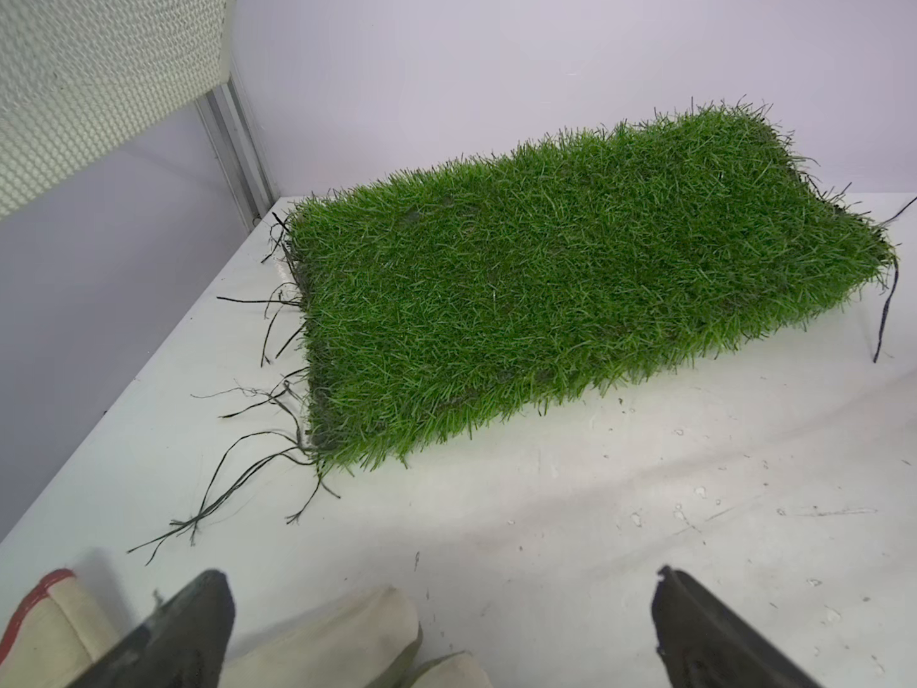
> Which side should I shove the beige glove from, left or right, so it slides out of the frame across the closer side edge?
right
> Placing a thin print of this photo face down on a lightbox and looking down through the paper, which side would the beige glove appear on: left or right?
right
